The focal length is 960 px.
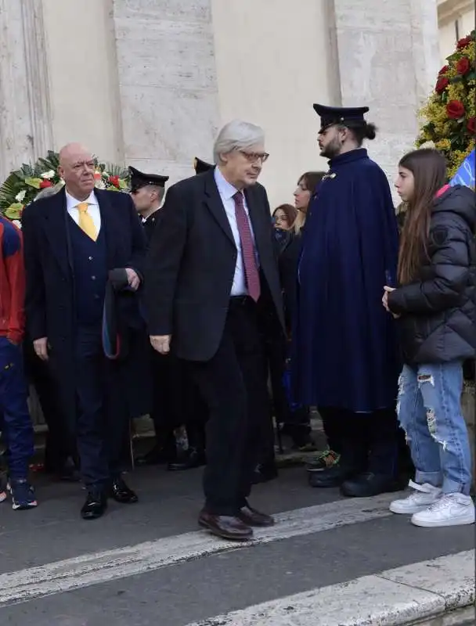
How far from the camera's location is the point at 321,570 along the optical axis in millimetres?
3785

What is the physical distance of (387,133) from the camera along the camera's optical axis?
9.32 metres

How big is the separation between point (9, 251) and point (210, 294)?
1481mm

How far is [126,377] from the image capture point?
16.9 feet

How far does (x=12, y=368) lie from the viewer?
204 inches

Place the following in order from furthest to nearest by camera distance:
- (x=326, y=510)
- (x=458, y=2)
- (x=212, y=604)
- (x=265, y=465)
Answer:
1. (x=458, y=2)
2. (x=265, y=465)
3. (x=326, y=510)
4. (x=212, y=604)

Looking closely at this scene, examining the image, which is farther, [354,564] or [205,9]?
[205,9]

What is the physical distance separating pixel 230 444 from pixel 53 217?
1.60 m

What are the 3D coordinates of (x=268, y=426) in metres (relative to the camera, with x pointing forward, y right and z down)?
(5.22, 0.17, 0.61)

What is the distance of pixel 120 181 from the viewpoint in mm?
6676

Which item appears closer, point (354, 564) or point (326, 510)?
point (354, 564)

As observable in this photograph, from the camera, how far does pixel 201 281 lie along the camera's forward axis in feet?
14.1

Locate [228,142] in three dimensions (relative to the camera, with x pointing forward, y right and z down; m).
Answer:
(4.36, -0.04, -0.77)

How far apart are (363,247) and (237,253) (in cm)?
96

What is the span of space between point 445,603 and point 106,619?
1189mm

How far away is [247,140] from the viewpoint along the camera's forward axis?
4328mm

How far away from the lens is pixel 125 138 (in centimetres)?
816

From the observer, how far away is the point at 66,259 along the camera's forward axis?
16.3ft

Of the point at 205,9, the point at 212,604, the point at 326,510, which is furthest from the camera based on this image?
the point at 205,9

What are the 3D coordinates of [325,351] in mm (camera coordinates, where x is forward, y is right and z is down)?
(5160, 467, 208)

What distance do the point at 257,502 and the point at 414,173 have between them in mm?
1887

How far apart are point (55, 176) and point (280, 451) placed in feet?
7.81

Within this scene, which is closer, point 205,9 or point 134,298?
point 134,298
